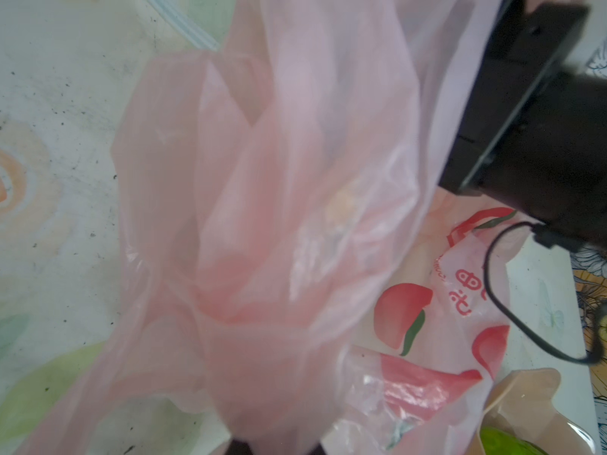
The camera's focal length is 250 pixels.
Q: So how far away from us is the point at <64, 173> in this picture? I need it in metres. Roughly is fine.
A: 0.13 metres.
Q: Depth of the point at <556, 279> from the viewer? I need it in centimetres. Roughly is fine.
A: 60 centimetres.
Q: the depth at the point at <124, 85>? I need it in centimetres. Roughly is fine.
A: 16 centimetres.
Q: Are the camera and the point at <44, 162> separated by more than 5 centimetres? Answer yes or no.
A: Yes.
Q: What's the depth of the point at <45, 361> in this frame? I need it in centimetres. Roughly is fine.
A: 12 centimetres.
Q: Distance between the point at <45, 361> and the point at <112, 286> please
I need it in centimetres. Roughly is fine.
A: 4 centimetres.
